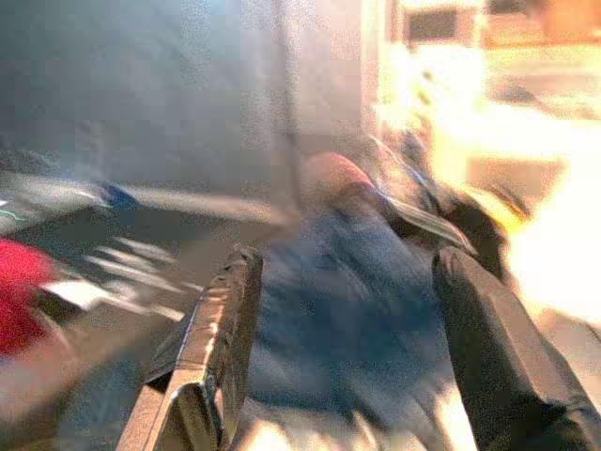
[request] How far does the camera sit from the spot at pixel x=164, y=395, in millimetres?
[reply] 63 mm
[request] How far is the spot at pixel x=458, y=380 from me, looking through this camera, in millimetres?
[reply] 85 mm
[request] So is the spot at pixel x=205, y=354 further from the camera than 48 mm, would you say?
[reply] yes
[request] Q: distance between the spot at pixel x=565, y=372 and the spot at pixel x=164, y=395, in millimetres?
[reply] 70 mm
